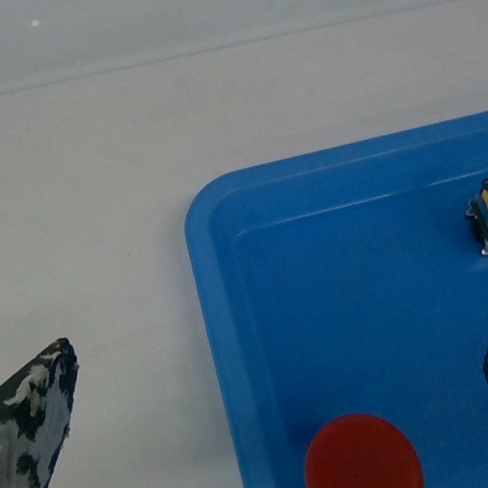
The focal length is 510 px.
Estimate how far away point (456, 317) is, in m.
0.27
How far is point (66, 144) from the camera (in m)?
0.35
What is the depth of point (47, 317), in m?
0.28
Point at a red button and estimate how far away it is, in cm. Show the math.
Position in the image: (363, 473)
Opposite edges: (305, 470), (422, 470)
Span in pixels = 422 - 305 = 117 px
Actual span ≈ 3.7 cm
Distance from the camera = focal length * actual span / span in pixels = 510 * 3.7 / 117 = 16.1 cm
